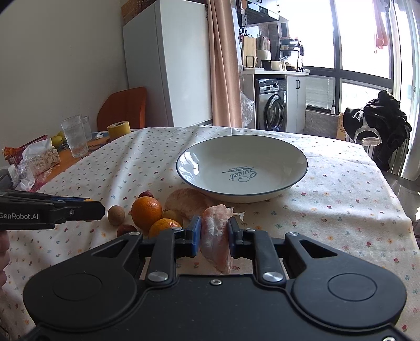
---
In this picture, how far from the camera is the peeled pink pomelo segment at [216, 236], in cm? 11.9 centimetres
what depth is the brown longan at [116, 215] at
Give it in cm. 23.6 centimetres
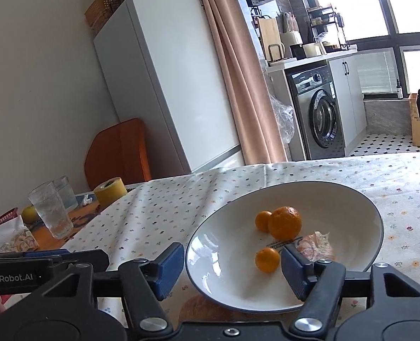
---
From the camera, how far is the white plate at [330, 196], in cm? 29.9 centimetres
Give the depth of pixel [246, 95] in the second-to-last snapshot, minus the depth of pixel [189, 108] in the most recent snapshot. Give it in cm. 50.2 centimetres
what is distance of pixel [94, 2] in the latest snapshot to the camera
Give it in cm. 113.4 centimetres
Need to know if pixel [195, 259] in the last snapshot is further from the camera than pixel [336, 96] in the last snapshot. no
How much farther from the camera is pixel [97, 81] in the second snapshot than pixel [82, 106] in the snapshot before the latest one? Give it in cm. 27.1 centimetres
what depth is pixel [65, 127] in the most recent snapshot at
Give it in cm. 128.3 centimetres
